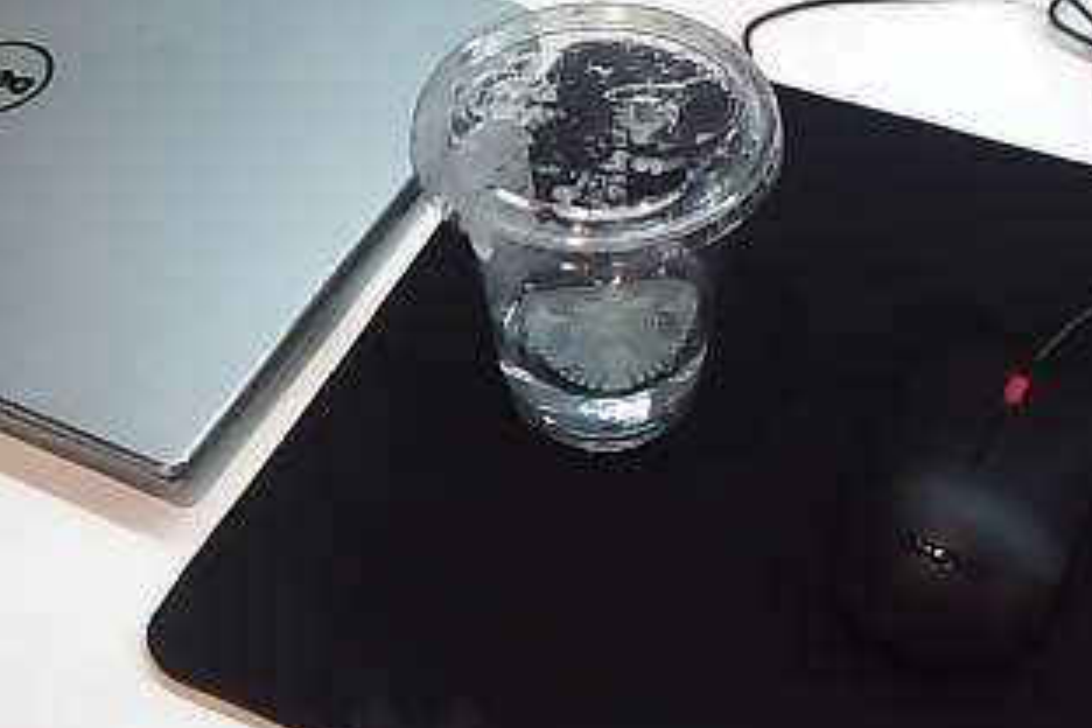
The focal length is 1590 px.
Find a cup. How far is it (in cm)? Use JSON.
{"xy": [600, 138], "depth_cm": 40.6}
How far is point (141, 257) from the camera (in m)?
0.508
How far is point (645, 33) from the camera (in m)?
0.436
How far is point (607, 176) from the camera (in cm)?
39.5
